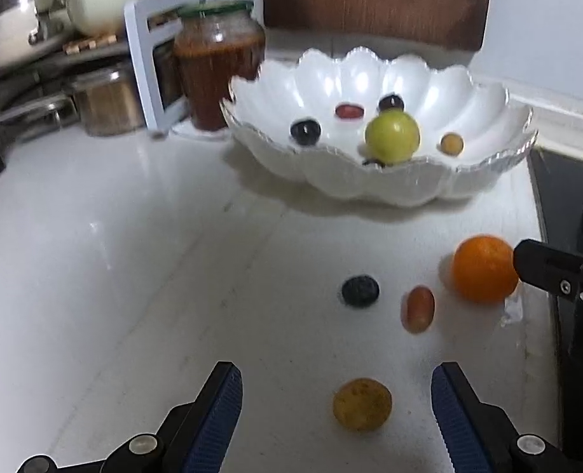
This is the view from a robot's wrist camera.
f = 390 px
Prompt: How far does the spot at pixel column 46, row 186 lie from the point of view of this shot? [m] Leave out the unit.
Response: 0.396

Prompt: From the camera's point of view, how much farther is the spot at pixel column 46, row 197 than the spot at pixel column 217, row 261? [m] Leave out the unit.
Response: 0.099

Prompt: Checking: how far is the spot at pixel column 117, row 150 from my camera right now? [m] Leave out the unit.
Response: 0.436

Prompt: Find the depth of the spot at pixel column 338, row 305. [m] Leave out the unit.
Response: 0.236

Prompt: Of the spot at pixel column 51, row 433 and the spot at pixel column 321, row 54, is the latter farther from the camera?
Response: Yes.

